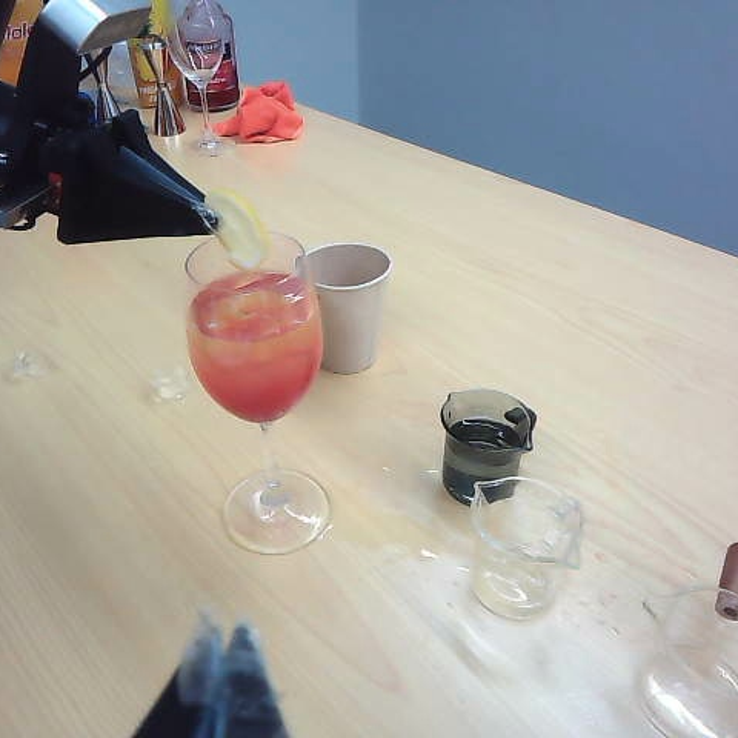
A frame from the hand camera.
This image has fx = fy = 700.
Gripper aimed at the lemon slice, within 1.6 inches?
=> No.
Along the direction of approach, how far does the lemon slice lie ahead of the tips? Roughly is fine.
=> 12 inches.
